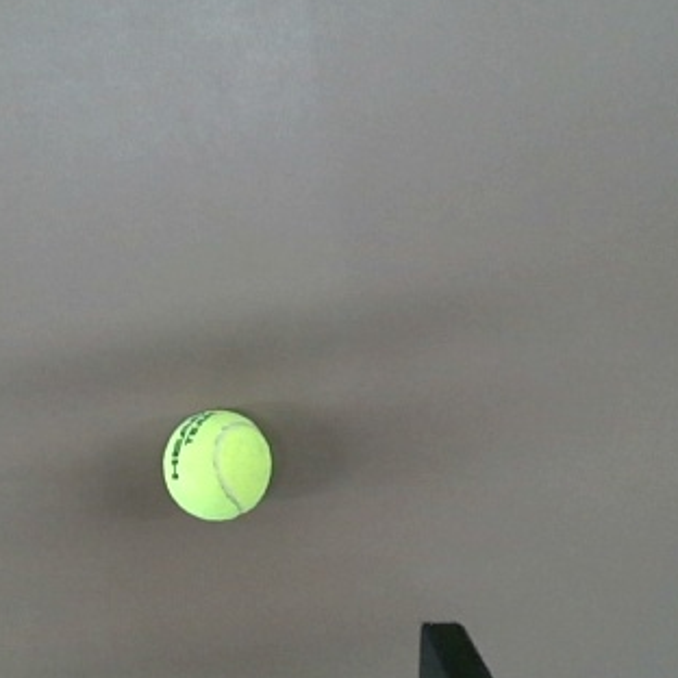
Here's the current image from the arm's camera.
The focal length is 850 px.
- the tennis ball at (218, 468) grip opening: 0.066 meters
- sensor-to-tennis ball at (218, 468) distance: 0.486 meters
